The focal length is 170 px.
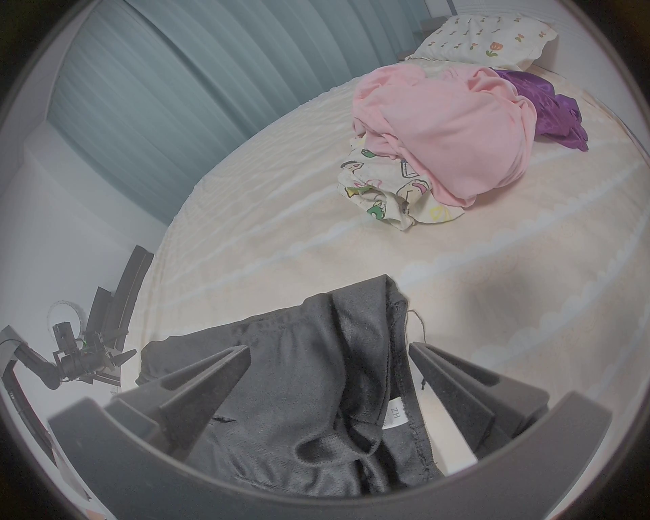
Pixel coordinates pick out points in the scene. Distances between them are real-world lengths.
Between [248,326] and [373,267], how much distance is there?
0.494ft

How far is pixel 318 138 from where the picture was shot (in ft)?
1.171

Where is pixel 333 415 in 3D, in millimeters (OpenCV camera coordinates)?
(7, 113, 103)

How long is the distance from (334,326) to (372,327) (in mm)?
31

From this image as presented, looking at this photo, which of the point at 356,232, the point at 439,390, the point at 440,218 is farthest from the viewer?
the point at 356,232

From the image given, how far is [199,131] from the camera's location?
3.415 feet

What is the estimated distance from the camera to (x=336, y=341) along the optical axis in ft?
0.424

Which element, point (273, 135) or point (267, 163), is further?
point (273, 135)

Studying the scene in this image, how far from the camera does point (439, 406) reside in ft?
0.269

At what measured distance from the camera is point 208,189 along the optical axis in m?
0.711

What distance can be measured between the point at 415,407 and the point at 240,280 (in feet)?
0.806

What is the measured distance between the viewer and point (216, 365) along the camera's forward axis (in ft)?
0.203

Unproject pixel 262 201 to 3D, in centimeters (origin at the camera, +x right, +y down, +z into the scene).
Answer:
(-11.9, -11.4, 31.9)

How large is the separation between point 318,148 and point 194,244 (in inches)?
16.23

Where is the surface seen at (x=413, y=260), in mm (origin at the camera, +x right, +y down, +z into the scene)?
(74, 0, 137)

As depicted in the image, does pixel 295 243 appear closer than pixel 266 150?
Yes

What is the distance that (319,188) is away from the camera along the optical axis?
0.248m

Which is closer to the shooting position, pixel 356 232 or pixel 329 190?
pixel 356 232

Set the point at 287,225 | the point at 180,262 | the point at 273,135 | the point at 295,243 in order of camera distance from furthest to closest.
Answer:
the point at 273,135 → the point at 180,262 → the point at 287,225 → the point at 295,243

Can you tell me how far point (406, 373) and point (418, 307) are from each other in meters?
0.049

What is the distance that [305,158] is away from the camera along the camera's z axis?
326 mm

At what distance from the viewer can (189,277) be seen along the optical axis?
34.1cm

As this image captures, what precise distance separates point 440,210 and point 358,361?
142mm
